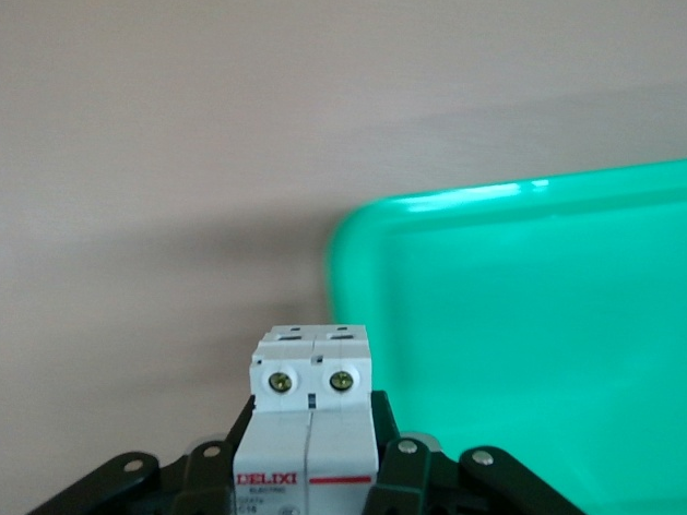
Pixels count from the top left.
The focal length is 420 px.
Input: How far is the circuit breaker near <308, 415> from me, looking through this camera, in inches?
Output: Estimated at 4.9 in.
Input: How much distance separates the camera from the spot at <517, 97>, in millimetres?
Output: Maybe 237 mm.
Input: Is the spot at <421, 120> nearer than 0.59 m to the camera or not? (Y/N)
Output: Y
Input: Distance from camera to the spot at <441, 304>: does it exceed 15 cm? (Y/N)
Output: Y
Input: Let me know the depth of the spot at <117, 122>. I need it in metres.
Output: Around 0.244 m.
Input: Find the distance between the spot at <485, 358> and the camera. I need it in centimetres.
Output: Its depth is about 25.9 cm.
